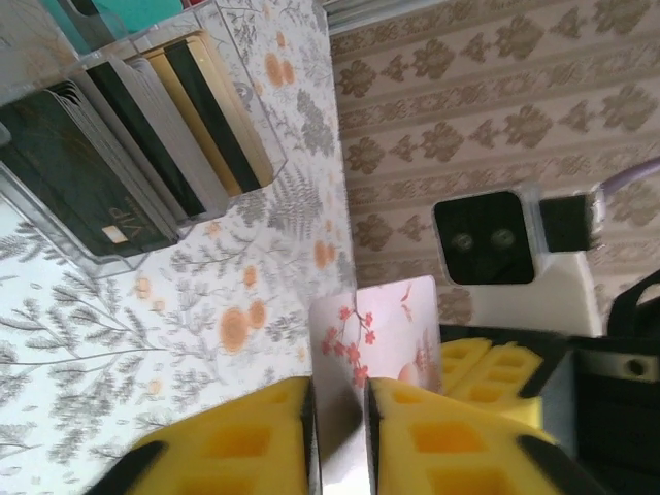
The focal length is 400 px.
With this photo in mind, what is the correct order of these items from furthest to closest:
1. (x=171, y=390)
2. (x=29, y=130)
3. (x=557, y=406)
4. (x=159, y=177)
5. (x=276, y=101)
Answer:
(x=276, y=101), (x=171, y=390), (x=159, y=177), (x=29, y=130), (x=557, y=406)

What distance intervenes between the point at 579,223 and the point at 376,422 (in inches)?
5.12

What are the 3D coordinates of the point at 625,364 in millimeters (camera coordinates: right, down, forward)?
(104, 42, 142)

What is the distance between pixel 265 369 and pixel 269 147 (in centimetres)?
23.8

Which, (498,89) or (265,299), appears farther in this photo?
(498,89)

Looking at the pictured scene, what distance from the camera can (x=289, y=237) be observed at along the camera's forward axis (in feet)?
1.556

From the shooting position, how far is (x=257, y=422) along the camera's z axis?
0.070 m

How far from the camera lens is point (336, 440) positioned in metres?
0.090

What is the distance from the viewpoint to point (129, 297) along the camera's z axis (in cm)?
25.9

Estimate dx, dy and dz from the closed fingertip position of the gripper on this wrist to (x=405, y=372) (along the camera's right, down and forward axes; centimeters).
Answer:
(1.8, 0.0, 1.7)

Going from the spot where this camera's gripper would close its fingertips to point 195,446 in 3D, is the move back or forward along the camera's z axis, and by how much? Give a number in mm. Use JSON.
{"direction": "back", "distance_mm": 32}

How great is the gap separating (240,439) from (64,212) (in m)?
0.191

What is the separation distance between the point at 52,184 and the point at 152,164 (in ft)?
0.155

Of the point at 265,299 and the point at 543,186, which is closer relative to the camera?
the point at 265,299

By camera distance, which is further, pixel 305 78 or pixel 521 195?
pixel 305 78

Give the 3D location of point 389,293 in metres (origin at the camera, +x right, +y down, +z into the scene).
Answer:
(0.015, 0.012, 0.106)

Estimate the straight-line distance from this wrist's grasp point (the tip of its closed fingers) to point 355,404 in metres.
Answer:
0.005

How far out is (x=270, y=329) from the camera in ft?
1.365

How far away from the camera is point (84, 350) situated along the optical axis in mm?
227

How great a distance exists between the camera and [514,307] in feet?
0.583

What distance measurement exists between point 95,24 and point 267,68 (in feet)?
0.977

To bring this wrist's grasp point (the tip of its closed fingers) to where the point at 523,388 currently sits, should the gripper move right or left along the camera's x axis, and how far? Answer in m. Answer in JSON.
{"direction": "right", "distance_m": 0.054}

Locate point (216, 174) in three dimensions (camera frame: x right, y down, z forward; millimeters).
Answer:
(-68, -42, 231)

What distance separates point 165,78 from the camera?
0.652ft

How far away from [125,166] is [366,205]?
56.9cm

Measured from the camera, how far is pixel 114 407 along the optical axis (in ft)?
0.792

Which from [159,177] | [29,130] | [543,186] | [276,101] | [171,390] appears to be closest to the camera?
[29,130]
